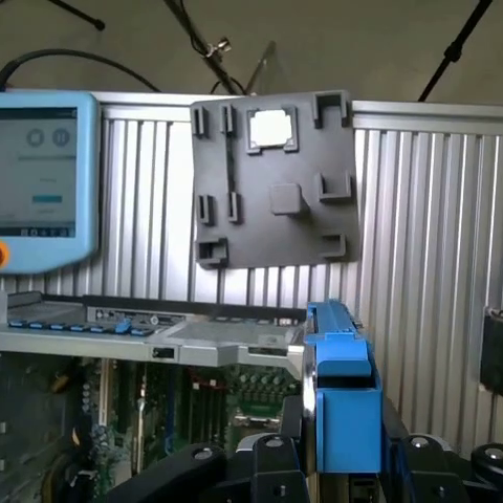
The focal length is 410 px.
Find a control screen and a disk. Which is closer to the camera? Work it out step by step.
Control screen: at (29, 177), depth ≈ 51.8 cm
Disk: at (339, 393), depth ≈ 11.6 cm
Depths: 11.6 < 51.8
Closer: disk
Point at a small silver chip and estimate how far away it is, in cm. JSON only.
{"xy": [270, 129], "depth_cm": 51.3}
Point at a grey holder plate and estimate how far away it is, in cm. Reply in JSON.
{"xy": [277, 189], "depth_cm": 39.1}
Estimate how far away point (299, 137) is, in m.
0.522
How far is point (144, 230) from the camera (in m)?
0.543
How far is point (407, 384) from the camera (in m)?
0.529
